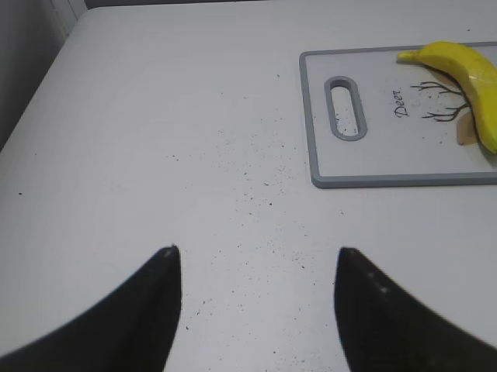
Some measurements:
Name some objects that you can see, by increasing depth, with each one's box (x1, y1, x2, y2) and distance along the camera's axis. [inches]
1. gray cutting board: [300, 46, 497, 188], 16.4 in
2. yellow banana: [398, 42, 497, 153], 17.0 in

